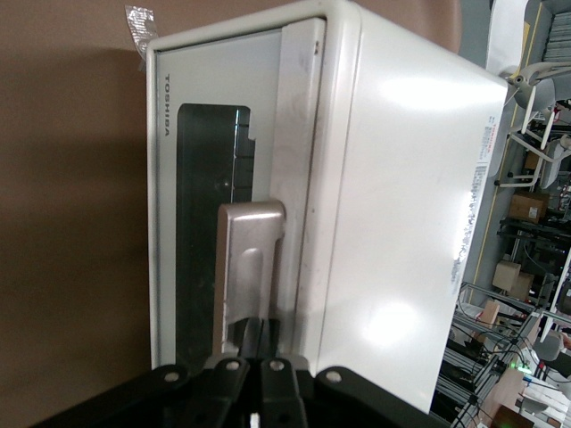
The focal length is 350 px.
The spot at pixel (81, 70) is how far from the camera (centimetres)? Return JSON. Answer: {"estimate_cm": 24.3}
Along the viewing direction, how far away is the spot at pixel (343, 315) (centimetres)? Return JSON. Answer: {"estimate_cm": 17.2}
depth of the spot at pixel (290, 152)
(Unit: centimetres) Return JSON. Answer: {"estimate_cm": 14.8}
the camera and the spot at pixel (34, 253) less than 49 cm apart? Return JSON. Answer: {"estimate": true}
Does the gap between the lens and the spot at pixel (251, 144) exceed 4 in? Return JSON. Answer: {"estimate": true}
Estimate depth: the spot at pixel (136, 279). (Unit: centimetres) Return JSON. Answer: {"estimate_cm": 31.0}
